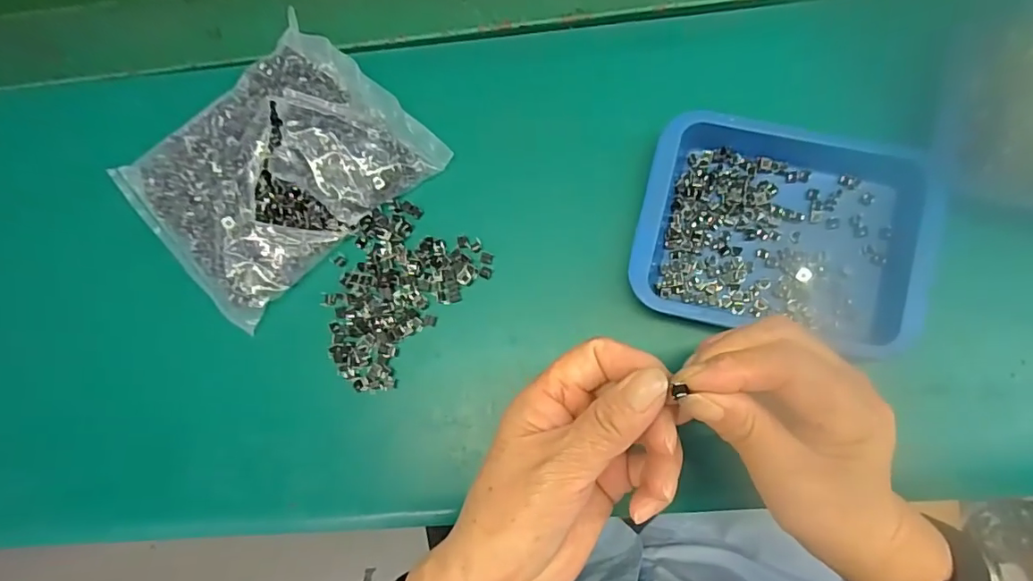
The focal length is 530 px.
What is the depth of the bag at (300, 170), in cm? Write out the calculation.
Edges: (178, 262), (379, 84)
Real size ≈ 16.2 cm
Apparent size = √((379 - 178)² + (262 - 84)²) = 268 px
Depth = focal length × real size / apparent size = 530 × 16.2 / 268 = 32.0 cm
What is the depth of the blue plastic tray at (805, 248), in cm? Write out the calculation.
Edges: (642, 201), (933, 264)
Real size ≈ 17.0 cm
Apparent size = √((933 - 642)² + (264 - 201)²) = 298 px
Depth = focal length × real size / apparent size = 530 × 17.0 / 298 = 30.2 cm
